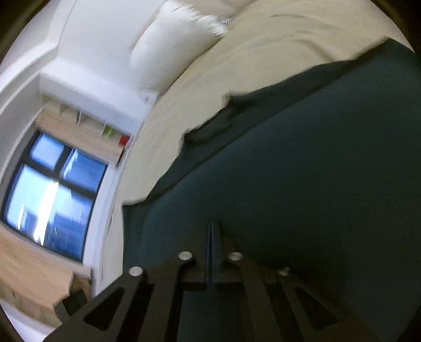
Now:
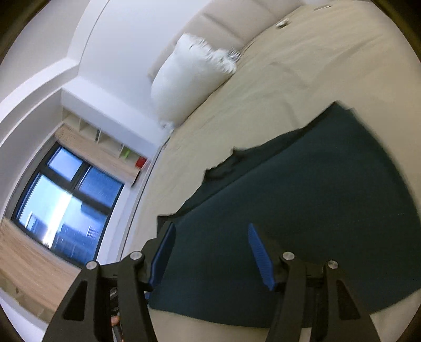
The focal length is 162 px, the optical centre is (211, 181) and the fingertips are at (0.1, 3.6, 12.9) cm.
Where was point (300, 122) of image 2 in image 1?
[337, 56]
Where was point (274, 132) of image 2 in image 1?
[295, 67]
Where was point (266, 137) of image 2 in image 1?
[283, 76]
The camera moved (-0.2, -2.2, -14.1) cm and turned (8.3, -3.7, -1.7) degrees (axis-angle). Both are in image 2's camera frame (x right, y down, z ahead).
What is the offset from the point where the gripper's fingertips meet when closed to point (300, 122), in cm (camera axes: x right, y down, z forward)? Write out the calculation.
In image 1: (337, 56)
Lens distortion: too large to triangulate
Depth ≈ 25.4 cm
Right of the camera ≈ 16.8 cm
Down from the camera ≈ -11.0 cm
Offset = (right, down, depth) - fingertips = (16.8, -11.0, 25.4) - (0.1, 3.6, 12.9) = (16.7, -14.6, 12.5) cm
Between the fingers? no
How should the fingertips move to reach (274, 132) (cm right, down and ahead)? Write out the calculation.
In image 1: (295, 67)
Lens distortion: too large to triangulate
Depth ≈ 30.7 cm
Right of the camera ≈ 13.1 cm
Down from the camera ≈ -10.2 cm
Offset = (right, down, depth) - fingertips = (13.1, -10.2, 30.7) - (0.1, 3.6, 12.9) = (13.0, -13.8, 17.8) cm
Between the fingers? no
